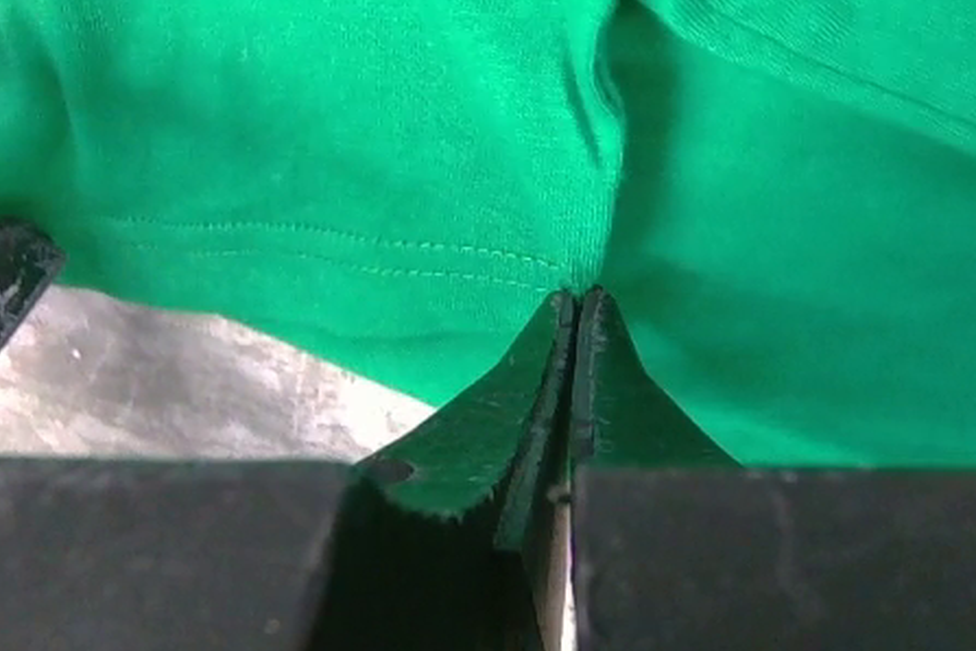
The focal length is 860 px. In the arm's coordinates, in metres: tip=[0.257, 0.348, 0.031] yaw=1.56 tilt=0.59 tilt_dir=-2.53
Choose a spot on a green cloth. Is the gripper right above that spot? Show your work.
Green cloth: at (848, 27)
Going straight down, the gripper lands at: (602, 291)
Error right in the image ≈ 0.039 m
Error up in the image ≈ 0.050 m
Image right, in the arm's axes = (cos(yaw), sin(yaw)) = (cos(1.56), sin(1.56)) = (0.011, 1.000)
Image up, in the arm's axes = (-sin(yaw), cos(yaw)) = (-1.000, 0.011)
Move = error right × image right + error up × image up = 0.039 × (0.011, 1.000) + 0.050 × (-1.000, 0.011) = (-0.050, 0.040) m
Goal = tip + move = (0.257, 0.348) + (-0.050, 0.040) = (0.207, 0.388) m
Distance to move = √((-0.050)² + 0.040²) = 0.064 m
Lined up (within 0.02 m)? 0.064 ≥ 0.02, so no
